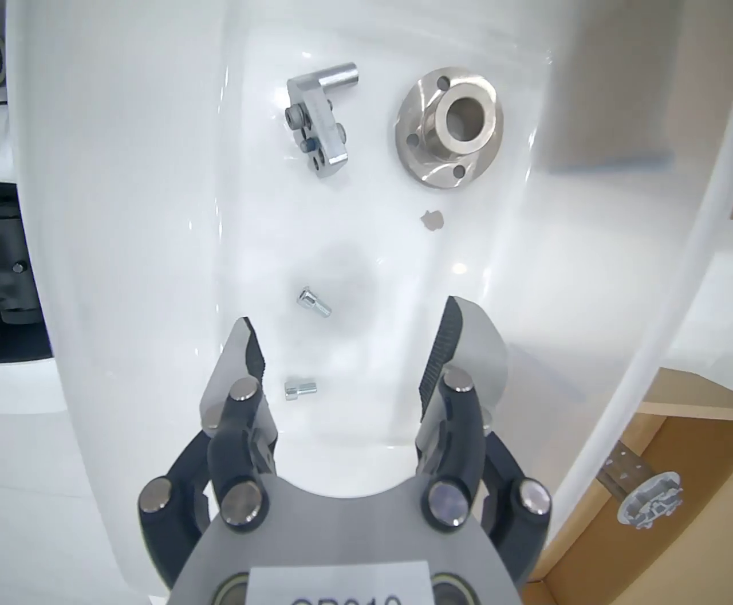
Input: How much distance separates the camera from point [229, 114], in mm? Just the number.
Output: 145
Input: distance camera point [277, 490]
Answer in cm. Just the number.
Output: 6.0
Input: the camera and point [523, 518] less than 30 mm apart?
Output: no
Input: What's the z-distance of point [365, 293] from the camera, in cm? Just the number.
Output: 18.6
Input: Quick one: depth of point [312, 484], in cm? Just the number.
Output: 24.2
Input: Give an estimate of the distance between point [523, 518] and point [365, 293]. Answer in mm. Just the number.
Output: 139
